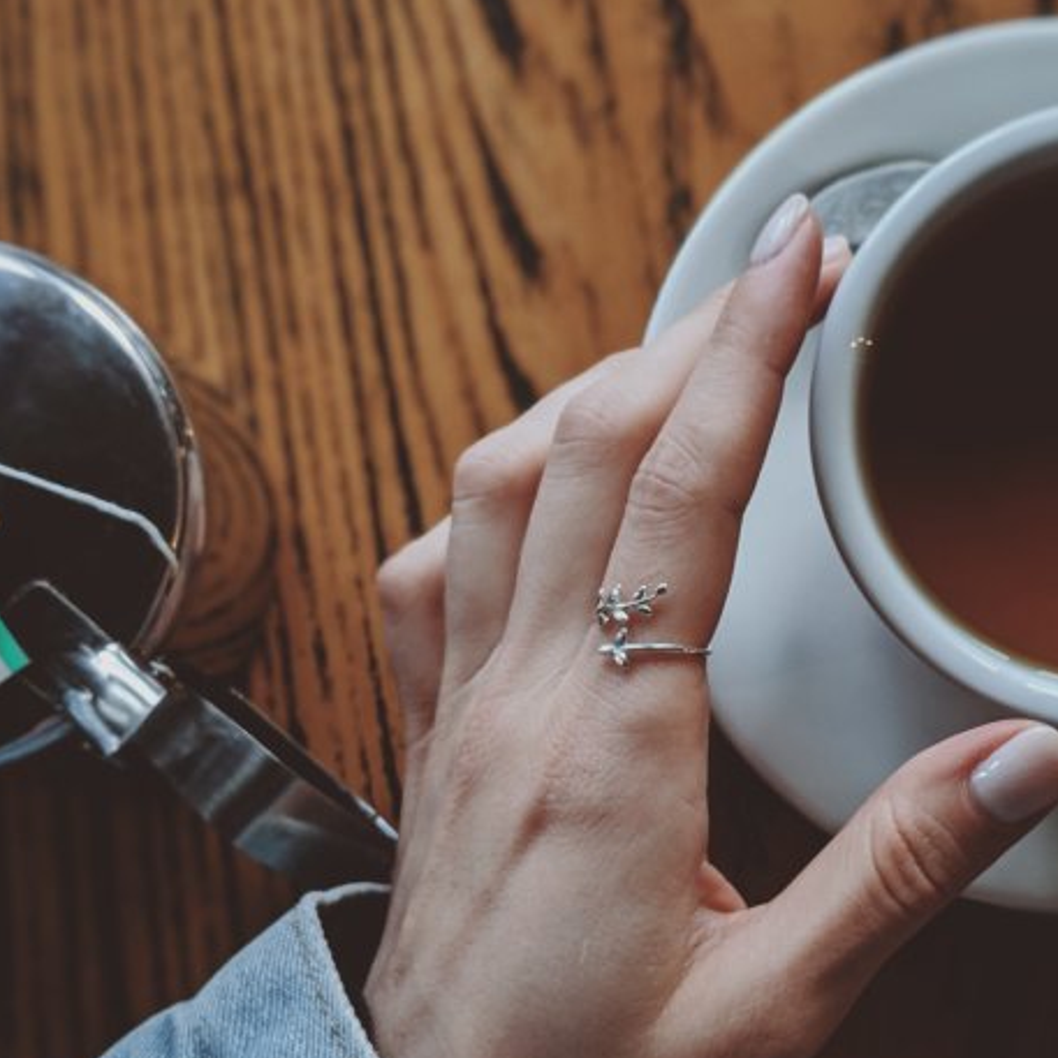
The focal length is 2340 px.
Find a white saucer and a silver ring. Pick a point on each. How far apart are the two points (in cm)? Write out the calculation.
White saucer: pixel (892, 700), depth ≈ 38.1 cm
Silver ring: pixel (628, 616), depth ≈ 36.1 cm
Offset in the image plane ≈ 4.4 cm
Depth offset = 38.1 − 36.1 = 2.0 cm
Total distance = √(offset in the image plane² + depth offset²) = √(4.4² + 2.0²) = 4.8 cm
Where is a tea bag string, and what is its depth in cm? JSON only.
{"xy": [79, 501], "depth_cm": 37.4}
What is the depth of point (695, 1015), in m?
0.353
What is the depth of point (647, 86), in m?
0.417
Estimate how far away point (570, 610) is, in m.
0.370
